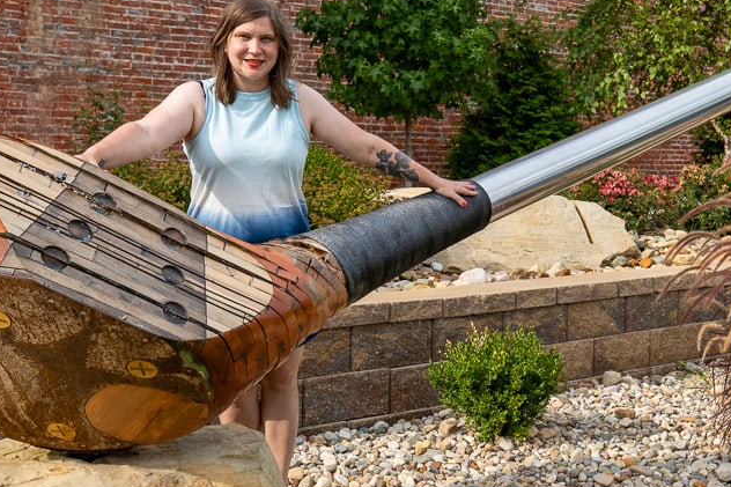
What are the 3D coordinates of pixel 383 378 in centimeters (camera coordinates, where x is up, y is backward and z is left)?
(-66, -486, -9)

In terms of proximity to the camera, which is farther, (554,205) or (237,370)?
(554,205)

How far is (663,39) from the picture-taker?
1031cm

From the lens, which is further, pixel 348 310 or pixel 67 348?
pixel 348 310

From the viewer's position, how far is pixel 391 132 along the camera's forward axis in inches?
432

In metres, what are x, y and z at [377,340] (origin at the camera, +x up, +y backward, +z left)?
(-0.47, -4.83, -0.06)

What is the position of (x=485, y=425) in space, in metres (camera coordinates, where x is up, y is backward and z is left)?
(-0.83, -4.48, -0.55)

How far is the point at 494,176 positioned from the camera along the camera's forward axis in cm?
232

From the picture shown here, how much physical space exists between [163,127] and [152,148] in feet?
0.35

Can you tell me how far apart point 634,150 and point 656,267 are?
158 inches

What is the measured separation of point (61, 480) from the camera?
227 cm

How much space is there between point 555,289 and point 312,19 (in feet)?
16.3

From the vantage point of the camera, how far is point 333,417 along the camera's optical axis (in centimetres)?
475

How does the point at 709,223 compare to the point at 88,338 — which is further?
the point at 709,223

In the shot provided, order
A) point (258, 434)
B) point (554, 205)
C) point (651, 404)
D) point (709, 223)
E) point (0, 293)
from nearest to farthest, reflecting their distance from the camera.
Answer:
point (0, 293), point (258, 434), point (651, 404), point (554, 205), point (709, 223)

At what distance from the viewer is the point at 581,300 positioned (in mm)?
5579

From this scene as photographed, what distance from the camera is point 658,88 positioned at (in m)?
10.9

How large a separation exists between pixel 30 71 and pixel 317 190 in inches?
160

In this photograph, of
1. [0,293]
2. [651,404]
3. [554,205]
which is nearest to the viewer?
[0,293]

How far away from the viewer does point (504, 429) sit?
4.57 metres

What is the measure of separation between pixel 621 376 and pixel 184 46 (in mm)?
5841

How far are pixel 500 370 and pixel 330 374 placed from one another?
0.82 m

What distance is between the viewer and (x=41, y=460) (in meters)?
2.40
